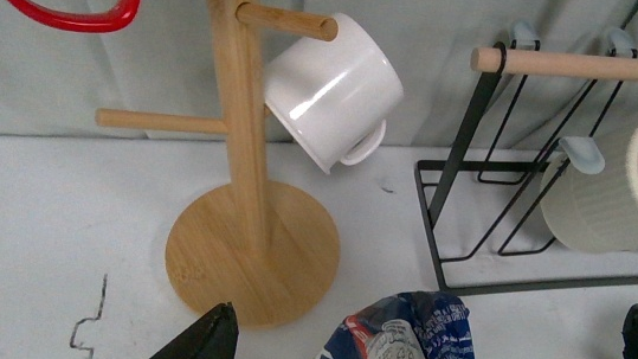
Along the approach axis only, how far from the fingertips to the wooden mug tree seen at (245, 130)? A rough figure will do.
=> 15 cm
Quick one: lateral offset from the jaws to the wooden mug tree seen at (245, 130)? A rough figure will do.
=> Left: 8 cm
